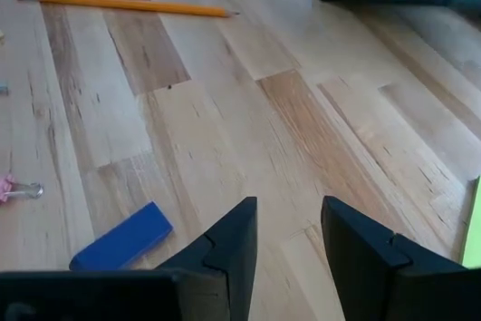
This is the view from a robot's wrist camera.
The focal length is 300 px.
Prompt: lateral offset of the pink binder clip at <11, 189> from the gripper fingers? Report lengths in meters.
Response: 0.155 meters to the left or so.

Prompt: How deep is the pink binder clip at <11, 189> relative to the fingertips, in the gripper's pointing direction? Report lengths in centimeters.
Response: The pink binder clip at <11, 189>: 5.2 centimeters.

